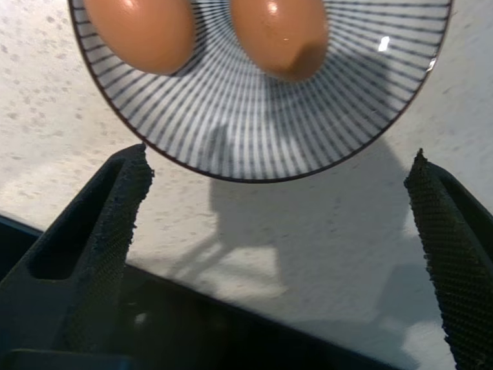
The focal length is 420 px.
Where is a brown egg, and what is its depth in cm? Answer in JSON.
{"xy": [137, 5], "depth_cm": 18.1}
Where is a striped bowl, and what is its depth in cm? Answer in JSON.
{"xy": [250, 128], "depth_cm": 23.8}
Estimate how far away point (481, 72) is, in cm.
25.5
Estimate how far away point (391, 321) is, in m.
0.317
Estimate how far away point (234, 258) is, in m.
0.282
